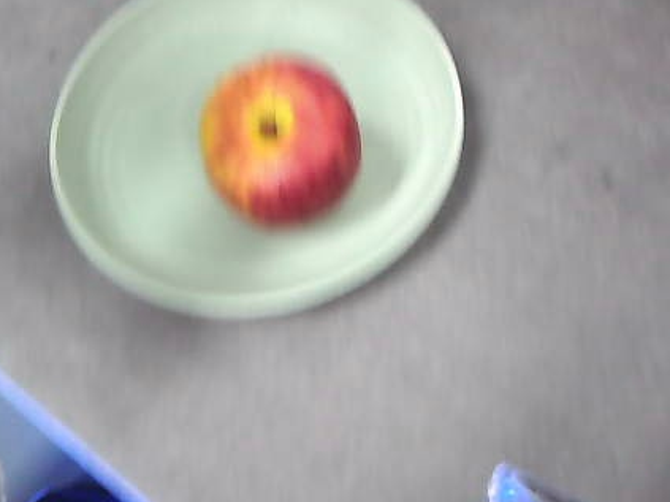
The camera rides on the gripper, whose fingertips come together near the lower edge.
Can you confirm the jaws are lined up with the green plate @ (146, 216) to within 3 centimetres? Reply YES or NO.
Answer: NO
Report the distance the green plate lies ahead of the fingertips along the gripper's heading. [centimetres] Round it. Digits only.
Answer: 25
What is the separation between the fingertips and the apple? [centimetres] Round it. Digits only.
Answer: 20
